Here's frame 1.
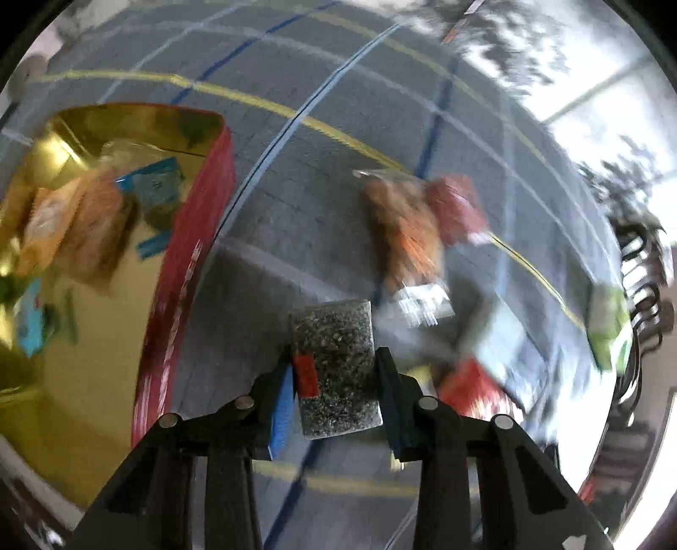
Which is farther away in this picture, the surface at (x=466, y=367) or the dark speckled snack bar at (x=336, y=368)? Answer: The surface at (x=466, y=367).
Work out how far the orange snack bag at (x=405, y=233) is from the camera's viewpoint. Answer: 143 mm.
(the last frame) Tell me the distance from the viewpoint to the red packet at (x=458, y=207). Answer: 151 mm.
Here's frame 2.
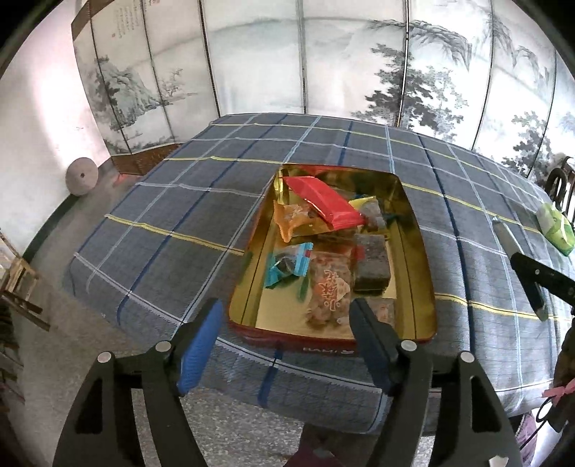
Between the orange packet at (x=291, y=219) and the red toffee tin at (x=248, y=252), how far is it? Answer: 75 mm.
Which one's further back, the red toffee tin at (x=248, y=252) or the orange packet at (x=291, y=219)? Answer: The orange packet.
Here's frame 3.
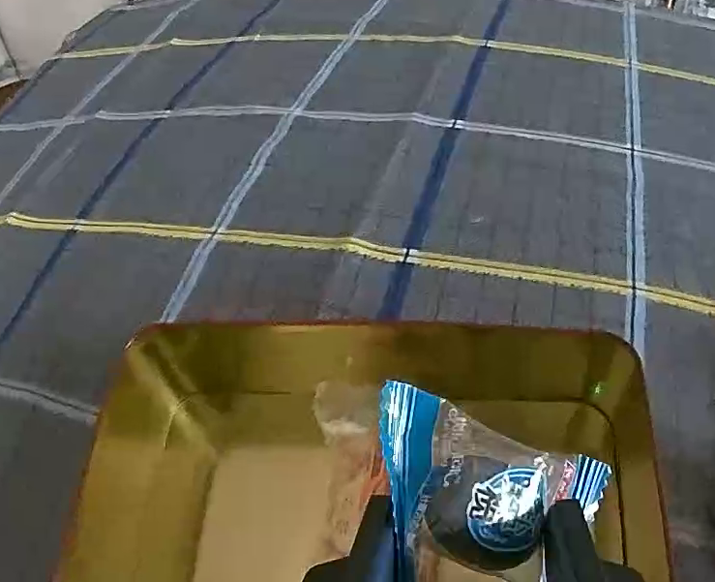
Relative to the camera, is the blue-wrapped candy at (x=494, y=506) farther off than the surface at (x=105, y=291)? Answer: No.
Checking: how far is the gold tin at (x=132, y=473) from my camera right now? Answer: 192 mm.
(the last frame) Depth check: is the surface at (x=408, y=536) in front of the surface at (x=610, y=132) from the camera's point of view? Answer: Yes.
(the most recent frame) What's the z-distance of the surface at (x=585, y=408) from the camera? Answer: 204 mm.
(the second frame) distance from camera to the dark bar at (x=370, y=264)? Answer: 209 mm.
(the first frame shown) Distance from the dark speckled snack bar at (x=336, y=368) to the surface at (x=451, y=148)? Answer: 213 mm.
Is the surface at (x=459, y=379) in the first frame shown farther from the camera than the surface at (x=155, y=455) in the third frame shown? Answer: No.
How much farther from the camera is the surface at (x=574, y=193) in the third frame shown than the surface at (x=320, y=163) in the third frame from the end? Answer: 125 mm.
